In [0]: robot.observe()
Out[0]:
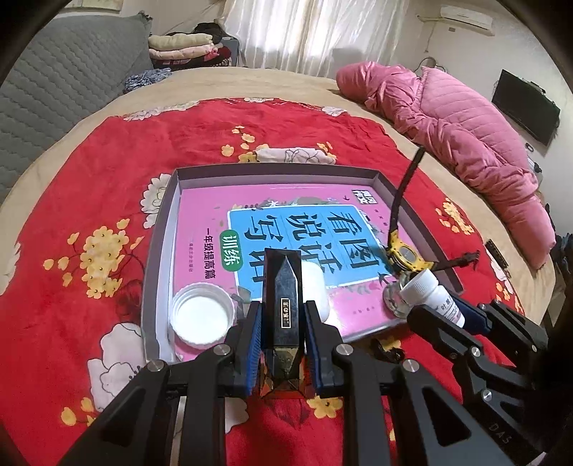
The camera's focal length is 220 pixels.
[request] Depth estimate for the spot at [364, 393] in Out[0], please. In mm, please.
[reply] 55
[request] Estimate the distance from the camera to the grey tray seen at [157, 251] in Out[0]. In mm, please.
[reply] 171
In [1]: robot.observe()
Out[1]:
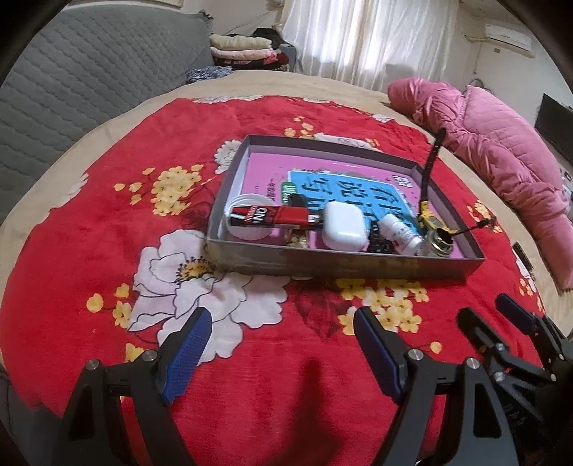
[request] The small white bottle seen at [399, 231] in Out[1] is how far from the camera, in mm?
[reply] 196
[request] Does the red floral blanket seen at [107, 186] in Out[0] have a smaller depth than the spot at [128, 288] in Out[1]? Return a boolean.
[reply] False
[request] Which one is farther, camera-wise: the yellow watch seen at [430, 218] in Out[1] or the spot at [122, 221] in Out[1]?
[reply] yellow watch seen at [430, 218] in Out[1]
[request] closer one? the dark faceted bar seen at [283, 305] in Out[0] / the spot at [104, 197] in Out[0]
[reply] dark faceted bar seen at [283, 305] in Out[0]
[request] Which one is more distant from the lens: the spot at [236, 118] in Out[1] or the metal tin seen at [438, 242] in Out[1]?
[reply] spot at [236, 118] in Out[1]
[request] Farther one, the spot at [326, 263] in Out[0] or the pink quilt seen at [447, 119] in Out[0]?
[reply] pink quilt seen at [447, 119] in Out[0]
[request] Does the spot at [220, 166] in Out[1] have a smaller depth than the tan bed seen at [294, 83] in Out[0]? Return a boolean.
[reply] True
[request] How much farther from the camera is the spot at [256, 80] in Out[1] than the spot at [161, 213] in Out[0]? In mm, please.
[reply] 711
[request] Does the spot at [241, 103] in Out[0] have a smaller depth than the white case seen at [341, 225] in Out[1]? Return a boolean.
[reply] False
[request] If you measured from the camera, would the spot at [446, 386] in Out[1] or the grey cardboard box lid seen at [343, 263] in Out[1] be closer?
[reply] spot at [446, 386] in Out[1]
